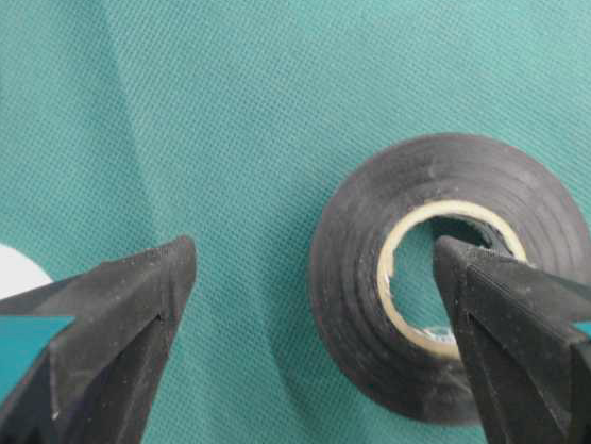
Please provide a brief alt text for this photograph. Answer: Gripper over a black tape roll on teal fabric
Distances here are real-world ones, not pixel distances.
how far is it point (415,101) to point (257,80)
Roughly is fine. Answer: Roughly 0.04 m.
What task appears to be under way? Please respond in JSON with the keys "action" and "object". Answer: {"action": "grasp", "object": "black tape roll"}
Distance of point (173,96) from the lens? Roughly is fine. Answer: Roughly 0.18 m.
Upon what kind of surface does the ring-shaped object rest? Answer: On a teal cloth
